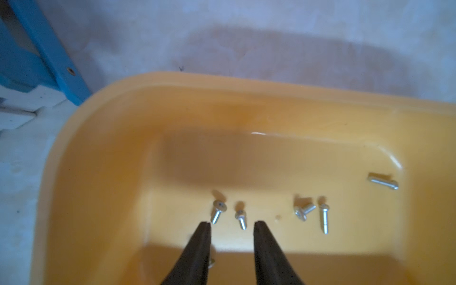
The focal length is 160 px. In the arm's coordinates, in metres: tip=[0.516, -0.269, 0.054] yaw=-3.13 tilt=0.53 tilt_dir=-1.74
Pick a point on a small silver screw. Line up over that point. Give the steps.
Small silver screw: at (239, 216)
Going straight down, the gripper lands at: (226, 210)
Gap right in the image ≈ 0.010 m
Gap up in the image ≈ -0.005 m
Image right, in the arm's axes = (cos(yaw), sin(yaw)) = (cos(-3.13), sin(-3.13)) = (-1.000, -0.012)
Image up, in the arm's axes = (-sin(yaw), cos(yaw)) = (0.012, -1.000)
Move = gap right * image right + gap up * image up = 0.010 * (-1.000, -0.012) + (-0.005) * (0.012, -1.000) = (-0.010, 0.005) m
Target = tip + move = (0.516, -0.269) + (-0.010, 0.005) = (0.506, -0.264) m
Length of the move = sqrt((-0.010)^2 + 0.005^2) = 0.011 m
Lined up already (within 0.02 m)? 0.011 < 0.02, so yes
